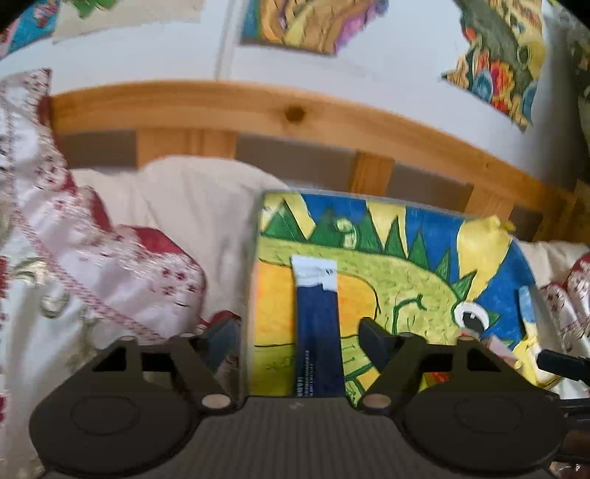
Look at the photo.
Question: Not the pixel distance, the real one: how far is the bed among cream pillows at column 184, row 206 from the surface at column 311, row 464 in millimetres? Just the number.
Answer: 240

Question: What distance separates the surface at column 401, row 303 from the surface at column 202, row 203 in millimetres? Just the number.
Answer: 217

